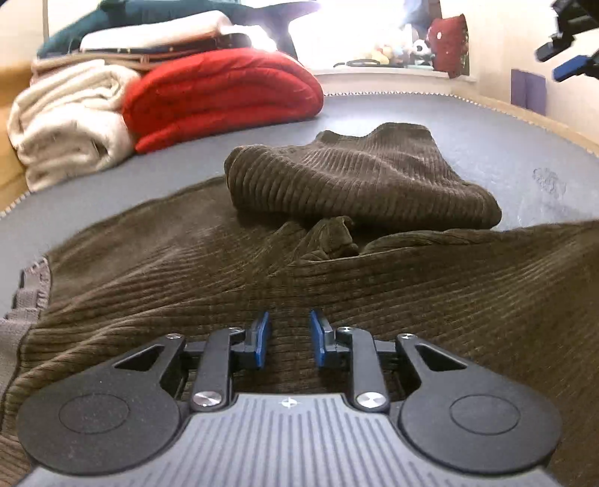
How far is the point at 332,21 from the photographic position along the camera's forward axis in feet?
3.734

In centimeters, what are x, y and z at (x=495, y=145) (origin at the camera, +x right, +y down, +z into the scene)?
(42.9, -23.4, 44.0)

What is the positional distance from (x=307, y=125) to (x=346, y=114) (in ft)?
0.570

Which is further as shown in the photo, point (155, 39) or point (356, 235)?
point (155, 39)

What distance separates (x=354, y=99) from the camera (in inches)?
40.57

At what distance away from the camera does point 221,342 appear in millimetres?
94

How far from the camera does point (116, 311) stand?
16.7 cm

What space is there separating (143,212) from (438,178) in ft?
1.129

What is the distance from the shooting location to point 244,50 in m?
0.606

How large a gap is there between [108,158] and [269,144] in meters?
0.515

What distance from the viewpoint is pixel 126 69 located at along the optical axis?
60.9 centimetres

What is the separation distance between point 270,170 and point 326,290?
0.117 meters

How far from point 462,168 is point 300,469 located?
42.5 centimetres

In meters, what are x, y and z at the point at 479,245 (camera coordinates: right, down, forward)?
(0.145, -0.008, 0.182)

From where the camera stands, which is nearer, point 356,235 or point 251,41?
point 356,235

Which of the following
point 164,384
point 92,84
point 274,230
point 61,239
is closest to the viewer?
point 164,384

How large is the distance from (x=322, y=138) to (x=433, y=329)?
16.52 inches

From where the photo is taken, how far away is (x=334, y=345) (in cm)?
10.8

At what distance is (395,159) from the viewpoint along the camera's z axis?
286mm

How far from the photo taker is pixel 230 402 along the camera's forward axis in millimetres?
62

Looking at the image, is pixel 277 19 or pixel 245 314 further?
pixel 277 19

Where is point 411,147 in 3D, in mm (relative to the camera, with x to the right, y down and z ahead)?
(181, -166, 372)

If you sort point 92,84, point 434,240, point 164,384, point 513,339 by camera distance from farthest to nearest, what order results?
point 92,84, point 434,240, point 513,339, point 164,384
